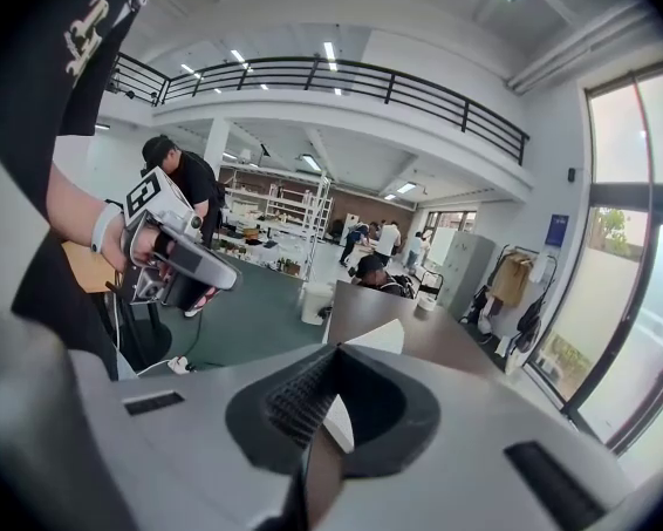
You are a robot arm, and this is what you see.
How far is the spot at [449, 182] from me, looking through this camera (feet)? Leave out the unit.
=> 11.4
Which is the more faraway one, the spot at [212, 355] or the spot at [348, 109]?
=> spot at [348, 109]
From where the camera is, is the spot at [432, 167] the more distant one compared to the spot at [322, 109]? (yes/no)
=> Yes.
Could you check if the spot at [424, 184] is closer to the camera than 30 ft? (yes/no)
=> Yes.
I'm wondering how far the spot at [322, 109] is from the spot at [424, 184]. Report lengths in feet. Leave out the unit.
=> 11.7
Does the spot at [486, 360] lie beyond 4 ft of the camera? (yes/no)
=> No.
